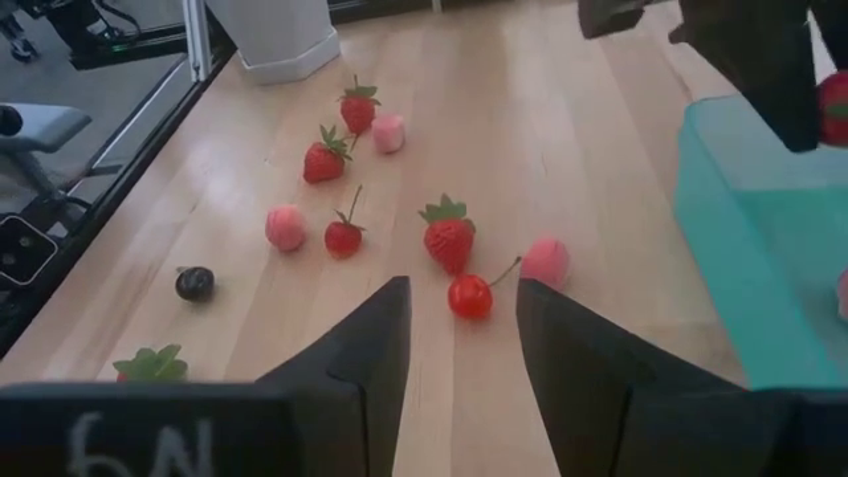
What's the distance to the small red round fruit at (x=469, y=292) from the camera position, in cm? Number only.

24.5

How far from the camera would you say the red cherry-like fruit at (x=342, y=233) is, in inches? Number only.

11.9

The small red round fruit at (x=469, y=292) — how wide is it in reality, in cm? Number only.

2.5

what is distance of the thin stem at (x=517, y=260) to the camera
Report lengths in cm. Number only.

27.9

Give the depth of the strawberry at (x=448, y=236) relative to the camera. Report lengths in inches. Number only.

10.6

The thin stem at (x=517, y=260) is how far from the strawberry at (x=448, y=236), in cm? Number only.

4.9

